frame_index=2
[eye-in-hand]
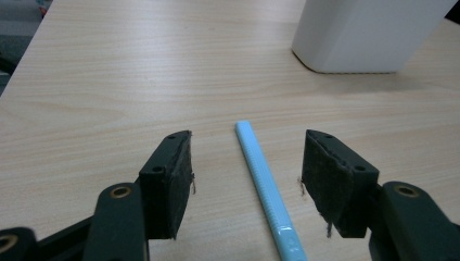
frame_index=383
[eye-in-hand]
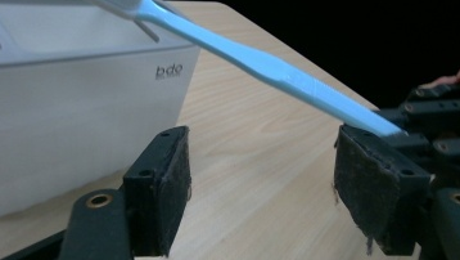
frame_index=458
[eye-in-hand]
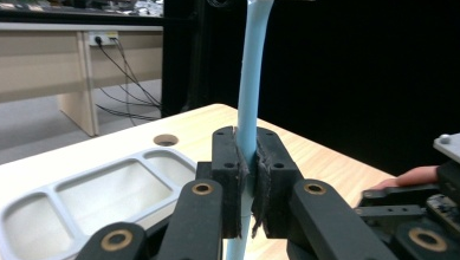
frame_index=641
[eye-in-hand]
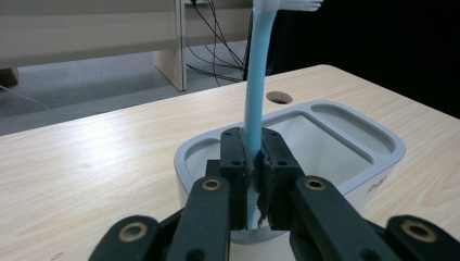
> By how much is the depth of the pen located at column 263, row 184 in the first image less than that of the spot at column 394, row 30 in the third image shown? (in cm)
68.5 cm
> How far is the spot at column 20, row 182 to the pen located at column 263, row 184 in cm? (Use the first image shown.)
around 12.9 cm
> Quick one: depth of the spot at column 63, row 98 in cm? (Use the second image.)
around 14.1 cm
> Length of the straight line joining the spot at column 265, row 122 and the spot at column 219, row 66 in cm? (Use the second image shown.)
around 12.4 cm
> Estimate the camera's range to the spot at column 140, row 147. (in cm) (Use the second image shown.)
around 21.8 cm
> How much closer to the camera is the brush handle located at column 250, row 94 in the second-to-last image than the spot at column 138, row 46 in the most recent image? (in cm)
126.9 cm
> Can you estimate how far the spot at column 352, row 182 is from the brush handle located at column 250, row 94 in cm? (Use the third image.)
around 43.9 cm
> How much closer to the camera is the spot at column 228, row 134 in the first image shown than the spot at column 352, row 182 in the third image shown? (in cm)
28.1 cm
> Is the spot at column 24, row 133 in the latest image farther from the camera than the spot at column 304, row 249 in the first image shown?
yes
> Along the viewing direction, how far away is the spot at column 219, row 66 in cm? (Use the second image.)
around 41.1 cm
